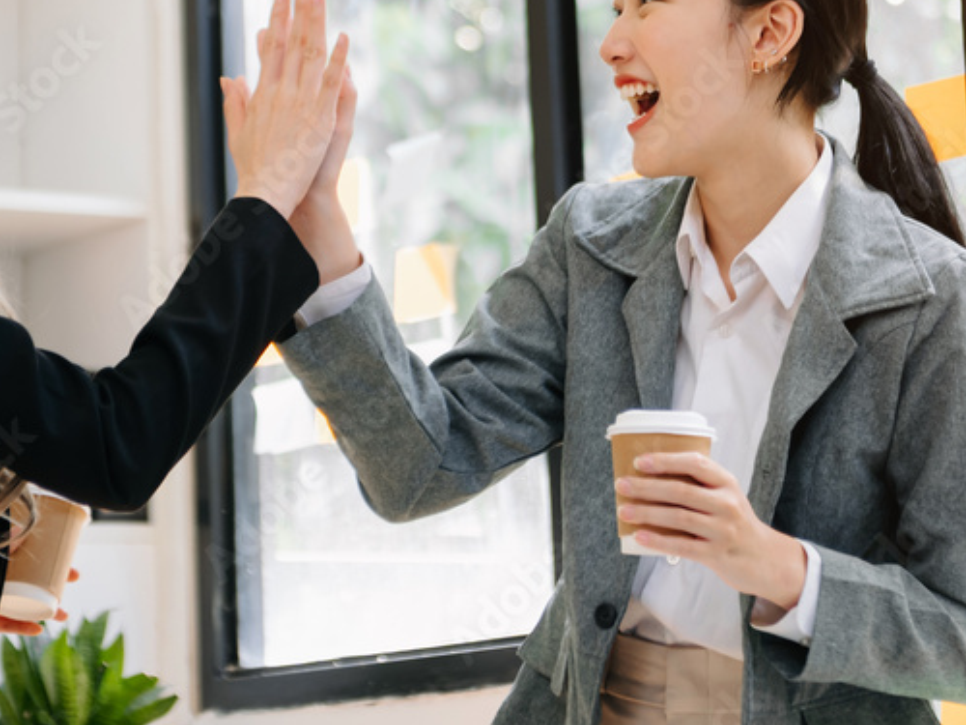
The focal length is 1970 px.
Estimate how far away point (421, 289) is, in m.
3.326
